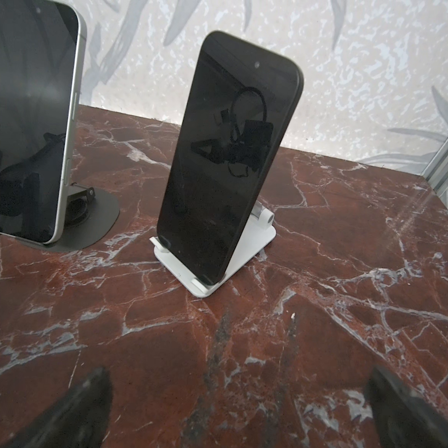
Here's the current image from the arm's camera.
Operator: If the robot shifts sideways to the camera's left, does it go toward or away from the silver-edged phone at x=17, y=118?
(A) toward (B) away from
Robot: (A) toward
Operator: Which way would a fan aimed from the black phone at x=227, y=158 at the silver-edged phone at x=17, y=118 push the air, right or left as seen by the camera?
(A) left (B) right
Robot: (A) left
